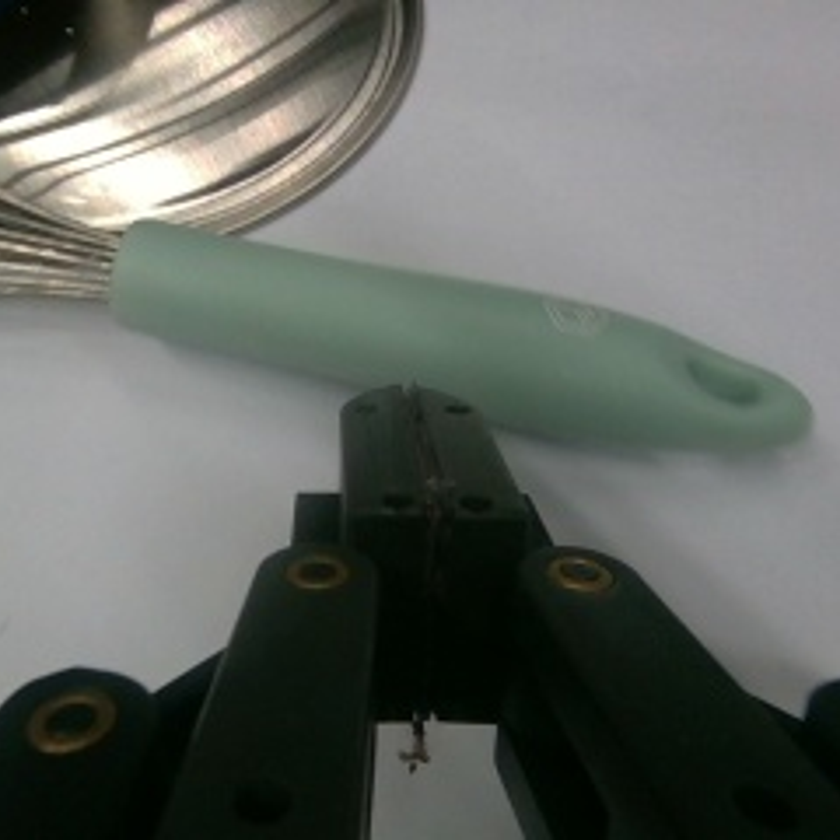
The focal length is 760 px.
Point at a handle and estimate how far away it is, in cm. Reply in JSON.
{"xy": [428, 330], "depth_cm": 12.7}
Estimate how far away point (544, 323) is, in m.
0.132
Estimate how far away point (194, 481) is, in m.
0.147
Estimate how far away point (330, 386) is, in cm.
15.3
